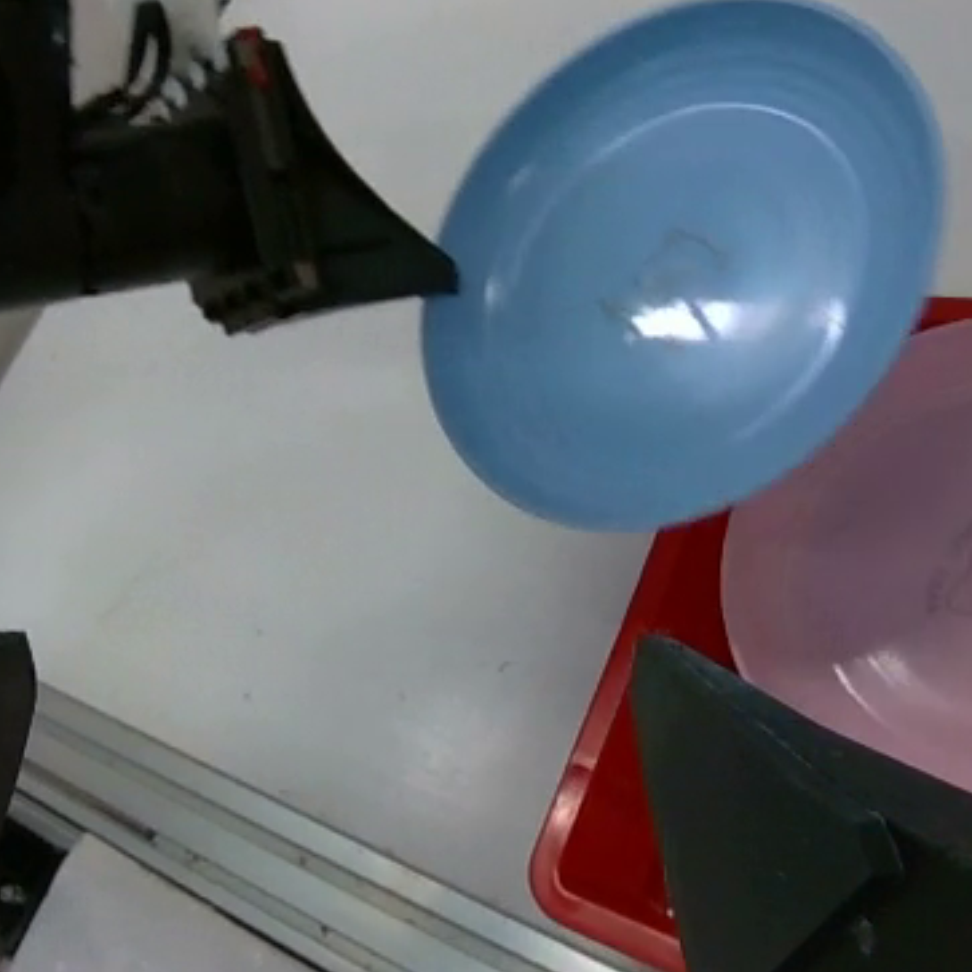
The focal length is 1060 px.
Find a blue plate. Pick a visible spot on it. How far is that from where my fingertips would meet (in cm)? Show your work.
Where the fingertips would meet: pixel (325, 660), depth ~ 14.9 cm
Blue plate: pixel (692, 236), depth ~ 37.6 cm
Forward = object depth - fingertip depth = 37.6 - 14.9 = 22.7 cm
Right of the fingertips ~ 12.3 cm
Down from the fingertips ~ -12.3 cm
Straight-line distance = sqrt(forward**2 + right**2 + down**2) = sqrt(22.7**2 + 12.3**2 + (-12.3)**2) = 28.6 cm
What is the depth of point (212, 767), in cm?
60.5
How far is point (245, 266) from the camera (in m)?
0.384
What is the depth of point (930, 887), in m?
0.069
